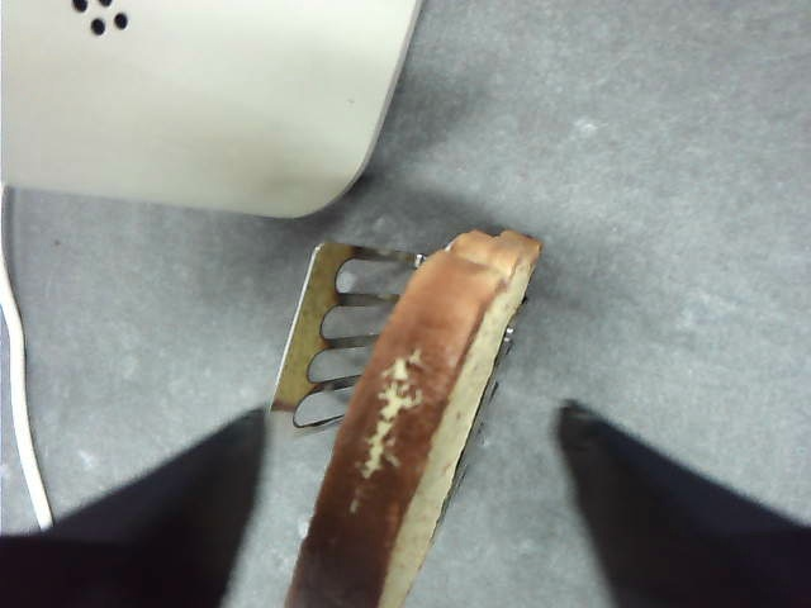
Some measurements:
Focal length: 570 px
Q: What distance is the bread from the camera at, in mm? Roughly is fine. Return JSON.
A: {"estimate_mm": 105}
